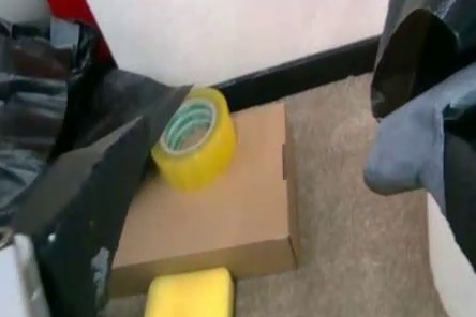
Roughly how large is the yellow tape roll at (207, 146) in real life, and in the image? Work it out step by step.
Actual size ≈ 10.1 cm
Opposite edges: (169, 121), (230, 161)
Apparent size = sqrt((230 - 169)^2 + (161 - 121)^2) = 73 px
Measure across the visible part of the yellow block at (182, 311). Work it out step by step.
Actual size ≈ 10.9 cm
Opposite edges: (145, 314), (233, 307)
Apparent size = sqrt((233 - 145)^2 + (314 - 307)^2) = 88 px
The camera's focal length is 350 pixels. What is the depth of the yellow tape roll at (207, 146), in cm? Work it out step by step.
Distance from the camera = focal length * actual size / apparent size = 350 * 10.1 / 73 = 48.4 cm
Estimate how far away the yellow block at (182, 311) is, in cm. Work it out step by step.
Distance from the camera = focal length * actual size / apparent size = 350 * 10.9 / 88 = 43.4 cm
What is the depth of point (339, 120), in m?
0.561
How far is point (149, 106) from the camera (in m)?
0.537
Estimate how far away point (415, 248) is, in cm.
41.3
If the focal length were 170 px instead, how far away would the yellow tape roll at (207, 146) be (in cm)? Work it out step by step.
Distance from the camera = focal length * actual size / apparent size = 170 * 10.1 / 73 = 23.5 cm
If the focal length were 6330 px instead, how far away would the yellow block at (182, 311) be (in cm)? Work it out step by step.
Distance from the camera = focal length * actual size / apparent size = 6330 * 10.9 / 88 = 784.1 cm
